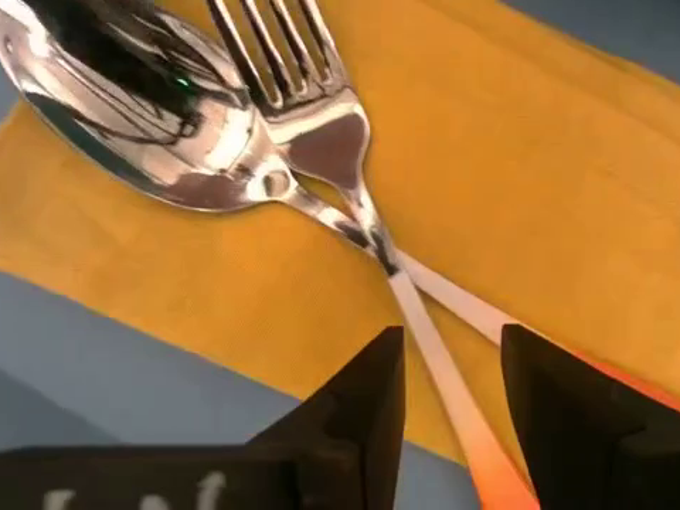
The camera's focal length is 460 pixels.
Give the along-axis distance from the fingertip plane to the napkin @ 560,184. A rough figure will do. The napkin @ 560,184: 3 centimetres.
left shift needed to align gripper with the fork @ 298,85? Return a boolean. true
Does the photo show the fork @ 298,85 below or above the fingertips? In the photo, the fork @ 298,85 is above the fingertips.
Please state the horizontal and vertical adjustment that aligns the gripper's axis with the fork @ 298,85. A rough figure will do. In gripper coordinates, pointing the fingers straight at the fork @ 298,85 calls for a shift of 4 centimetres to the left and 6 centimetres up.
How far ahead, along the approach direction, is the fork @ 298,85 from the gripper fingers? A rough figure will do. 3 centimetres from the fingertips.
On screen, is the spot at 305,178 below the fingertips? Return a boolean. False.
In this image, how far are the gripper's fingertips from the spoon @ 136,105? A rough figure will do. I estimate 10 centimetres.
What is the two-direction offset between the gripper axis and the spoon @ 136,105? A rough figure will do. Move 8 centimetres to the left and 5 centimetres up.
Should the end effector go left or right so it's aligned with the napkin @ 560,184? The answer is right.
